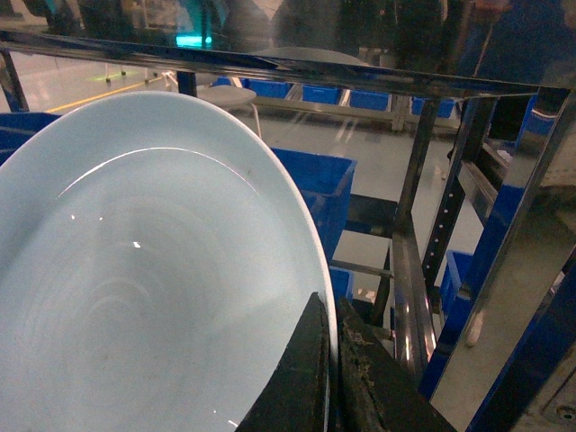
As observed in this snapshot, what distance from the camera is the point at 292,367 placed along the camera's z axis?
0.233ft

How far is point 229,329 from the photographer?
0.114 meters

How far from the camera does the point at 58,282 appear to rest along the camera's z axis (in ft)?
0.480

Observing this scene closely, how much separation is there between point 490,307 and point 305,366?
0.200 m

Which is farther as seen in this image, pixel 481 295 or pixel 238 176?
pixel 481 295

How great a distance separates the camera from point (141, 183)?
0.142m

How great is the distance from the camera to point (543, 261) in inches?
7.99

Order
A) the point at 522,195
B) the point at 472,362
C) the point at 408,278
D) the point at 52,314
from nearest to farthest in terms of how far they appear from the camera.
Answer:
the point at 52,314
the point at 522,195
the point at 472,362
the point at 408,278

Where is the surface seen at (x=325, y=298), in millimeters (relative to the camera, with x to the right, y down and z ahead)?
(8, 19, 90)

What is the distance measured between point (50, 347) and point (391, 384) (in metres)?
0.134

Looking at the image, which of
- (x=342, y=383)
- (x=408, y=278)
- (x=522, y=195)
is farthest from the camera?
(x=408, y=278)

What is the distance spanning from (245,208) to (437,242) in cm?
95.6

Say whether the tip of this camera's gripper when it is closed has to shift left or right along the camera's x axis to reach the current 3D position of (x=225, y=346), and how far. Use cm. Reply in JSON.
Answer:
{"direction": "left", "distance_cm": 3.0}

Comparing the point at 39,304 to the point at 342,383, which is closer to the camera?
the point at 342,383

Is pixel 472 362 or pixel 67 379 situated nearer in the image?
pixel 67 379

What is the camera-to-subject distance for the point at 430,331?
575 mm

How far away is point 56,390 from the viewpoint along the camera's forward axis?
13.2 centimetres

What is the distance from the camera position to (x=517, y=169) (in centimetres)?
19.8

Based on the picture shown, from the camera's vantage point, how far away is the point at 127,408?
0.120 metres

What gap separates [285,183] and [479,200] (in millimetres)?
683

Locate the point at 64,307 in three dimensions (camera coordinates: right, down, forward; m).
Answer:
(-0.091, 0.034, 0.144)

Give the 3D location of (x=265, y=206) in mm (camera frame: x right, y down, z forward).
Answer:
(-9, -5, 114)

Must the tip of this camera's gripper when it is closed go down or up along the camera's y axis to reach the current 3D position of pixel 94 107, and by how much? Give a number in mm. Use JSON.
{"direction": "up", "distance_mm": 66}

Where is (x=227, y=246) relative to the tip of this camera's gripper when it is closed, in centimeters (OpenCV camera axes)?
(-3.1, -1.5, 2.3)

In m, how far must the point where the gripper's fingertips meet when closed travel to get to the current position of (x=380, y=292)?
1.103

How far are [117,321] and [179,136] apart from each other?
73mm

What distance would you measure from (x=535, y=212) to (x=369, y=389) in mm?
174
